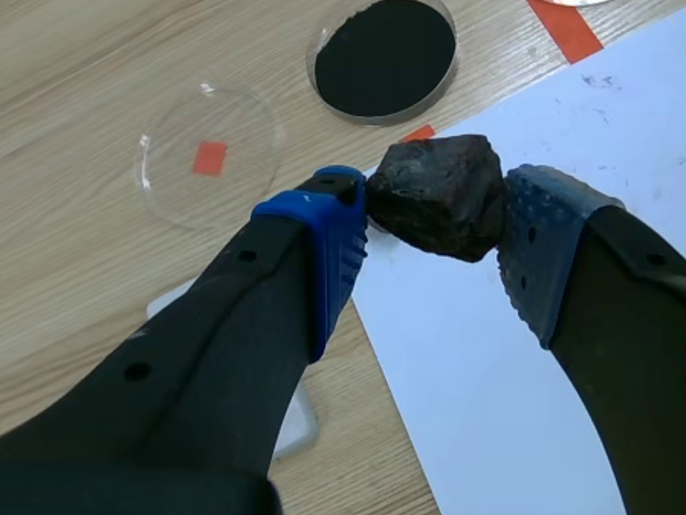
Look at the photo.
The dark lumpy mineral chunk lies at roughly 5 inches from the camera.
